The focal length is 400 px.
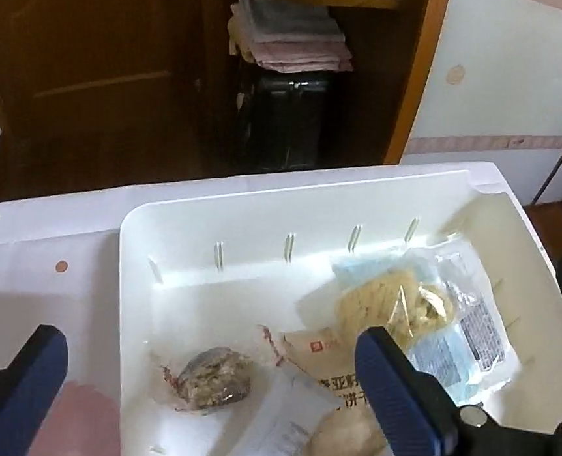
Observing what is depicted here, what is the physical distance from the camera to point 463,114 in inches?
36.05

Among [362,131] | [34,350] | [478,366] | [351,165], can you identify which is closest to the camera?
[34,350]

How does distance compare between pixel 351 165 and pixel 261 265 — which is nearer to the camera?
pixel 261 265

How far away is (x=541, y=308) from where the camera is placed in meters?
0.270

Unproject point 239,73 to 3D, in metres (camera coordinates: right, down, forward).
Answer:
(-0.118, -0.487, 1.194)

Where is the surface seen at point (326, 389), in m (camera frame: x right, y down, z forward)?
(0.034, 0.109, 0.258)

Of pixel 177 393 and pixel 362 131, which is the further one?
pixel 362 131

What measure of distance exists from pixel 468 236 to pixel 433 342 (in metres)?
0.117

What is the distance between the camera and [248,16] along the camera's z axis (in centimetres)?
101.5

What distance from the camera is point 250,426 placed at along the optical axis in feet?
0.781

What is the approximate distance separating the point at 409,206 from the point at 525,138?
39.12 inches

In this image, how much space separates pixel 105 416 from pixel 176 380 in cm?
6.4

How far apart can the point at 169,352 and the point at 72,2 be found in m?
1.232

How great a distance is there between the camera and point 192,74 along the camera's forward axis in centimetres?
135.7

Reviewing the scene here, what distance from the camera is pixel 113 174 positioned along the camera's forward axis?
128.5 cm

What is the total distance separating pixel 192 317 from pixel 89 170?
3.842ft

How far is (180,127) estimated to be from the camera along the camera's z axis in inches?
56.95

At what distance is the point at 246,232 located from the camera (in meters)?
0.313

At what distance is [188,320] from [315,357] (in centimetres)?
10.6

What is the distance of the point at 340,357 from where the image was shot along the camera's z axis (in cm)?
28.8

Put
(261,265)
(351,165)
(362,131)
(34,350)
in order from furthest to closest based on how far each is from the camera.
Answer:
(351,165) > (362,131) > (261,265) > (34,350)

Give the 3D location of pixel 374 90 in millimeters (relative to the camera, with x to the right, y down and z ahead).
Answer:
(239, -331, 928)

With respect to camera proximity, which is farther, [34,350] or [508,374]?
[508,374]
